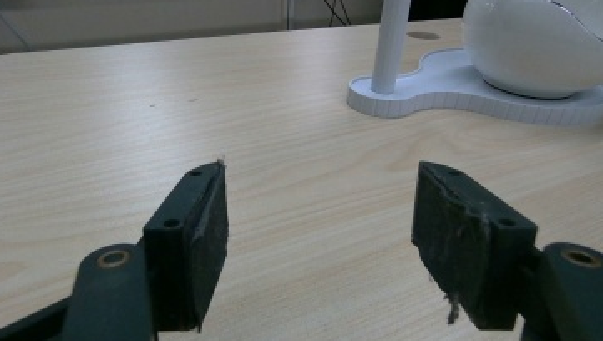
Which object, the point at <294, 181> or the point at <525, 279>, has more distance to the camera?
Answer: The point at <294, 181>
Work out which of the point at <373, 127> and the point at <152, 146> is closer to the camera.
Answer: The point at <152, 146>
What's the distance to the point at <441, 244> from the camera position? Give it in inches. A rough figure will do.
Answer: Approximately 3 inches
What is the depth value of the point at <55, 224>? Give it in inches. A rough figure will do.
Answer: Approximately 7 inches
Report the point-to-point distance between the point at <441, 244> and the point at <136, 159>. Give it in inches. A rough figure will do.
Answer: Approximately 8 inches
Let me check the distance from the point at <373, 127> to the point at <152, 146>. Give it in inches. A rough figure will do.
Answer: Approximately 6 inches
